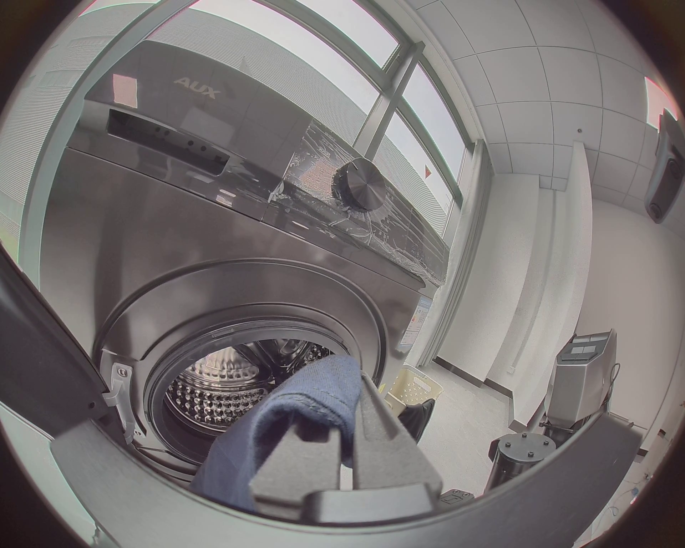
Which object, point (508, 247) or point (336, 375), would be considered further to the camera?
point (508, 247)

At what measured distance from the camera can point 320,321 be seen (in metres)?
0.228

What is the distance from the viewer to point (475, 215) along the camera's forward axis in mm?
1826

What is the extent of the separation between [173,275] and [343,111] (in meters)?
1.312

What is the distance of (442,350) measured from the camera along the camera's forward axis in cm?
211.2

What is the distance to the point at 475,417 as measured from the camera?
1035 mm

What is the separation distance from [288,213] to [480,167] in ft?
8.604

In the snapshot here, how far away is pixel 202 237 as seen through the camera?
0.412 feet

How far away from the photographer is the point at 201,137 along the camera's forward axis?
0.096 meters

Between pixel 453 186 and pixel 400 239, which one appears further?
pixel 453 186

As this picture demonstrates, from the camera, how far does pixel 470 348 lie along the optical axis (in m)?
1.886

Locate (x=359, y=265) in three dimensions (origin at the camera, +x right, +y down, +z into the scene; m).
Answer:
(0.021, -0.009, 0.224)

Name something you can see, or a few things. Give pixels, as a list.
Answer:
- cloth [313, 400]

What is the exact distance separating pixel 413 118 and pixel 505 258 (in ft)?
6.253

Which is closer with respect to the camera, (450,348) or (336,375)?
(336,375)

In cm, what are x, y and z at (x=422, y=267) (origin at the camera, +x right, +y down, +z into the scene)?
(13.3, -0.8, 29.4)

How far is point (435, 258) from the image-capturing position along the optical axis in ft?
1.077

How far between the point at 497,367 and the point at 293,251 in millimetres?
2740
